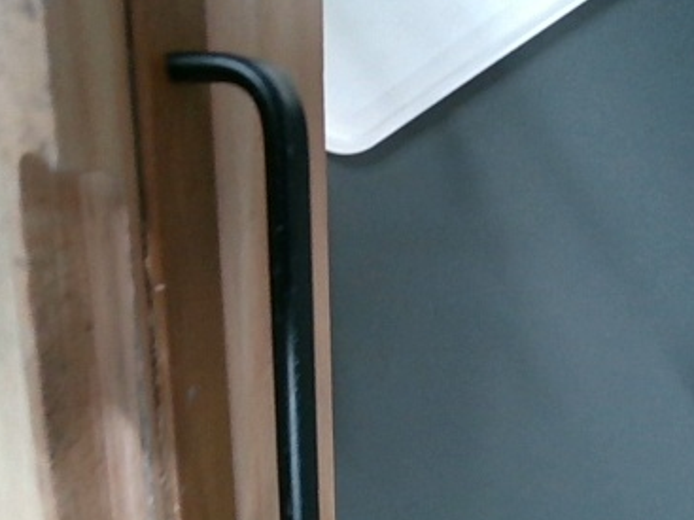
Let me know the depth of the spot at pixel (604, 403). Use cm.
41.6
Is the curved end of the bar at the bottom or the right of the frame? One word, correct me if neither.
Top
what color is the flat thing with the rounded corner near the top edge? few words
White
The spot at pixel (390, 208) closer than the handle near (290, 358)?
No
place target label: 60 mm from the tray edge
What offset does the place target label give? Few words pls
60 mm
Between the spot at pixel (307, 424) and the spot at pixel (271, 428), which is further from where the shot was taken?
spot at pixel (271, 428)
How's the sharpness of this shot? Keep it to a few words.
Soft, slightly blurry
